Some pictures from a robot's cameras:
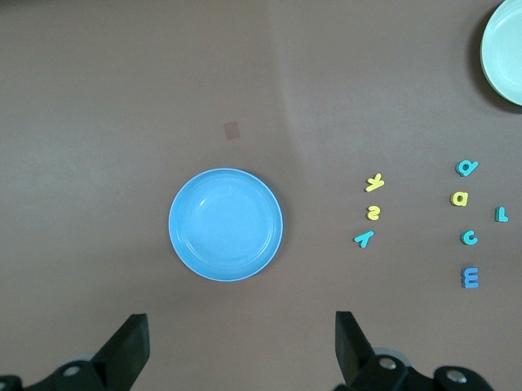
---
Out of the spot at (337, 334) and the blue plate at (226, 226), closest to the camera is the spot at (337, 334).
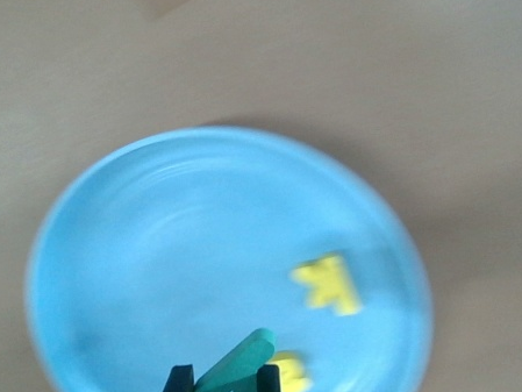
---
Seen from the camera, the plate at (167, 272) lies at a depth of 9.3 inches.
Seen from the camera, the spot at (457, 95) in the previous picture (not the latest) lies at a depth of 21.4 inches.
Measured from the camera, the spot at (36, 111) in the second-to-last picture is 22.3 inches away.
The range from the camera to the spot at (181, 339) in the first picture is 23.2 inches.
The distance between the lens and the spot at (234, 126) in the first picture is 22.0 inches.
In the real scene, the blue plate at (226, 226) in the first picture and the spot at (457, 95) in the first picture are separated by 18.2 inches, point to point.
